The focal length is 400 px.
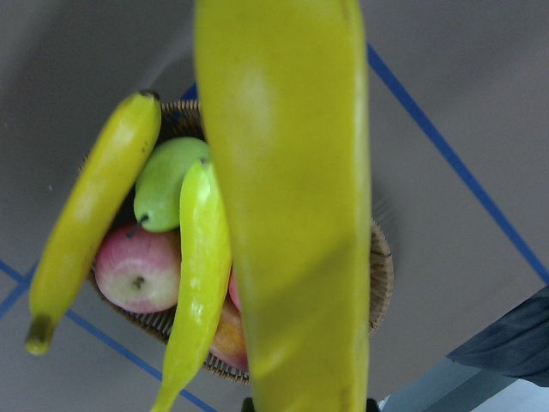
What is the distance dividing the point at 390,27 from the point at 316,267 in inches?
10.96

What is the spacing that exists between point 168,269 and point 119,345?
188 mm

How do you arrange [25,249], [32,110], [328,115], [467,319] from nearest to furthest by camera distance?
[328,115]
[32,110]
[25,249]
[467,319]

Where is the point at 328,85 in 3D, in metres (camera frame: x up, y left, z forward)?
(0.038, -0.017, 0.127)

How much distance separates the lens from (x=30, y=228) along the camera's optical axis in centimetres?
39.1

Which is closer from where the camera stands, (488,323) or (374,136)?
(374,136)

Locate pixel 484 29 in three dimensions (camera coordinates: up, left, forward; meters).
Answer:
(0.148, -0.177, 0.333)

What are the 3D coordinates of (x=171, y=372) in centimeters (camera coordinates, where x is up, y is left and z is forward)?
(-13.4, 8.3, 31.7)

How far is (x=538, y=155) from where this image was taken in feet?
1.231

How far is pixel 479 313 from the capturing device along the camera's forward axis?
44.3 centimetres

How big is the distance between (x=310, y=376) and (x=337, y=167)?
0.068 meters

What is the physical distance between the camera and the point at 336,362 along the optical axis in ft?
0.418

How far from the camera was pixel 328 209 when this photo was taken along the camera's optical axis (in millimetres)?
126

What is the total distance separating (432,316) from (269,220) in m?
0.381

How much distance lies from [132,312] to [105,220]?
115 millimetres

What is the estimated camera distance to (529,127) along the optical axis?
14.37 inches

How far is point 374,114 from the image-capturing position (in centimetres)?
35.8

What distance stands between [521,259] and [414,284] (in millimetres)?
115

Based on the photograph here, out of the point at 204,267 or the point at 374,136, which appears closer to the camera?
the point at 204,267

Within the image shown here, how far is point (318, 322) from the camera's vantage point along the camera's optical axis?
0.415ft

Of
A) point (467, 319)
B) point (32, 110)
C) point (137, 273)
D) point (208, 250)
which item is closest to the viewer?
point (208, 250)

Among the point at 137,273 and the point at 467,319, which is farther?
the point at 467,319

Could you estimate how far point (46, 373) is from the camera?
46.3 cm
